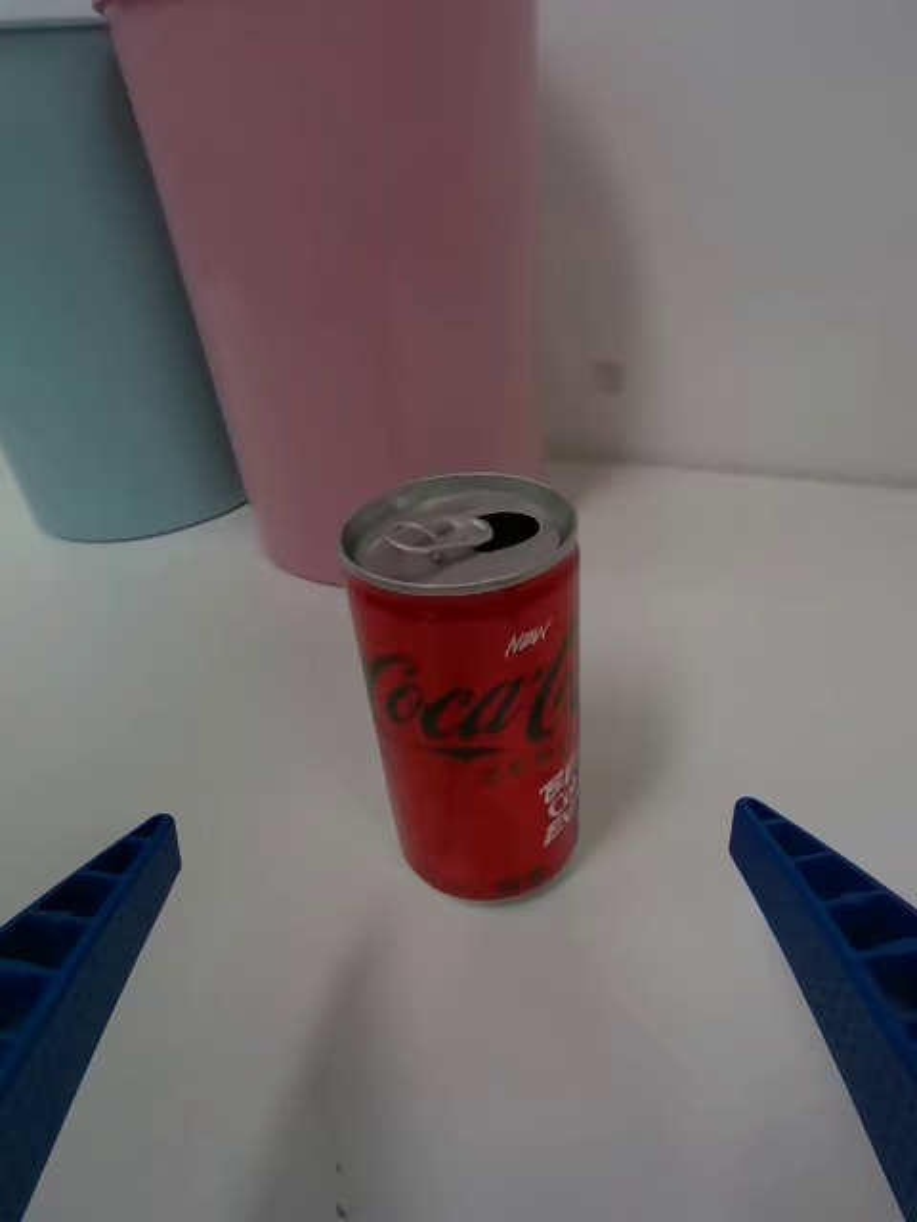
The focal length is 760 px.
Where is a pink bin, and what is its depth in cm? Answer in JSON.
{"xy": [333, 247], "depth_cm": 26.3}
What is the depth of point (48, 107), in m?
0.299
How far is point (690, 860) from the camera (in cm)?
20.7
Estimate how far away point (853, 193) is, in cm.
32.1
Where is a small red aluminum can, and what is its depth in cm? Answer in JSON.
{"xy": [469, 688], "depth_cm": 15.5}
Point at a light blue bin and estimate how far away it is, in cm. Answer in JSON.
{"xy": [96, 287], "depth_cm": 33.8}
